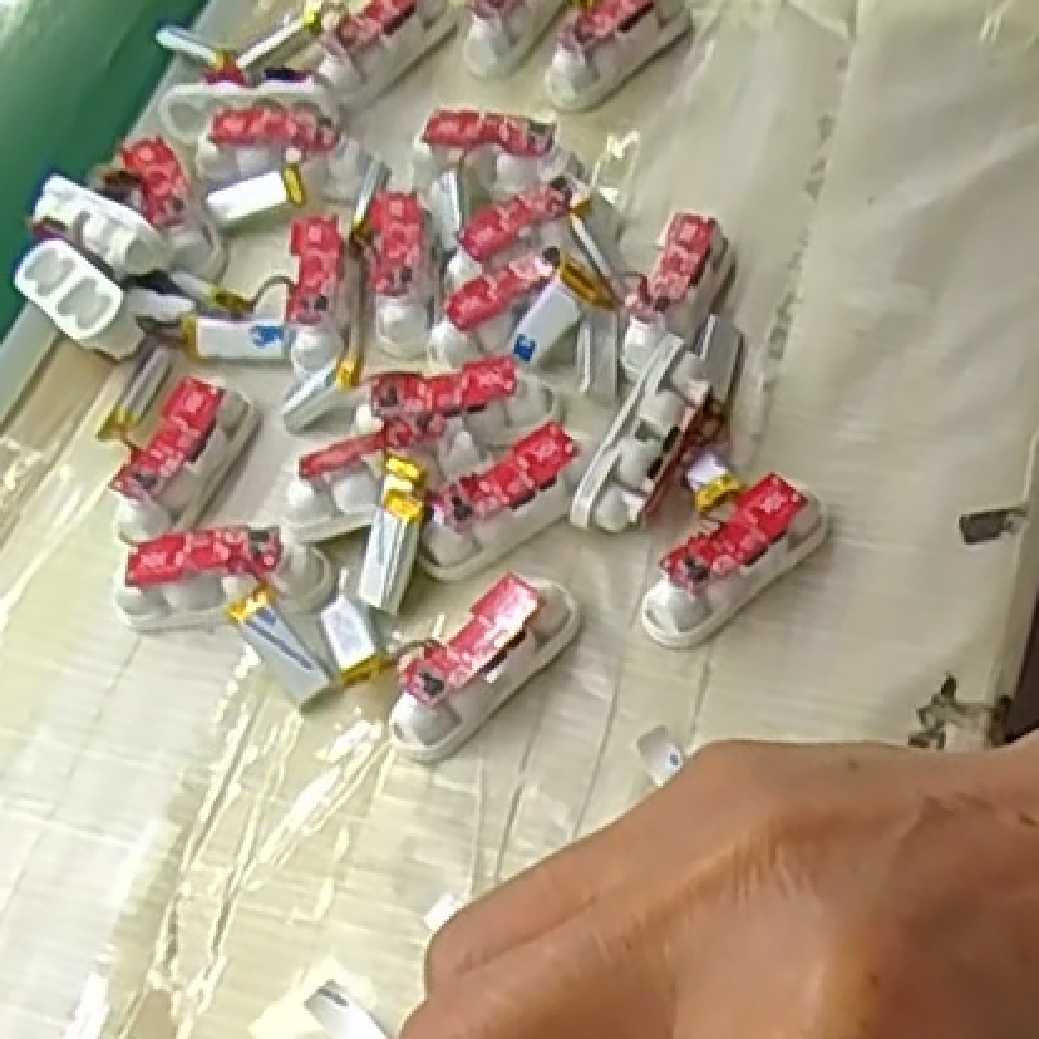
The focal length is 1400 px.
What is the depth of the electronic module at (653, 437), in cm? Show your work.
Opposite edges: (700, 353), (581, 529)
Physical size ~ 6.2 cm
Size in pixels = sqrt((700 - 581)**2 + (529 - 353)**2) = 212 px
Depth = focal length * physical size / size in pixels = 1400 * 6.2 / 212 = 40.9 cm
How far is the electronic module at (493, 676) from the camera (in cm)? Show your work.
Opposite edges: (396, 747), (565, 590)
Physical size ~ 6.4 cm
Size in pixels = sqrt((565 - 396)**2 + (747 - 590)**2) = 231 px
Depth = focal length * physical size / size in pixels = 1400 * 6.4 / 231 = 38.8 cm
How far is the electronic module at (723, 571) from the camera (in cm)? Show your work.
Opposite edges: (646, 634), (813, 495)
Physical size ~ 6.1 cm
Size in pixels = sqrt((813 - 646)**2 + (634 - 495)**2) = 217 px
Depth = focal length * physical size / size in pixels = 1400 * 6.1 / 217 = 39.4 cm
